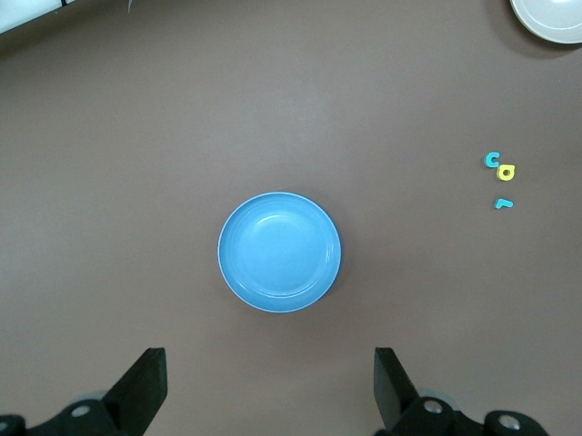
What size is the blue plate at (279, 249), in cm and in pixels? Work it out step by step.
Actual span ~ 19.6 cm
Opposite edges: (218, 252), (340, 252)
Apparent span = 340 - 218 = 122 px
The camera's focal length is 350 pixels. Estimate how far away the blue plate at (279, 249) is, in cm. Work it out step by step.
Distance = focal length * actual span / apparent span = 350 * 19.6 / 122 = 56.2 cm
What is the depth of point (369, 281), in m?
0.591
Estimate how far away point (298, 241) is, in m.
0.578
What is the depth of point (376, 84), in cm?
55.2
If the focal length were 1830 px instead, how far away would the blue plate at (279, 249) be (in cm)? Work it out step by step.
Distance = focal length * actual span / apparent span = 1830 * 19.6 / 122 = 294.0 cm
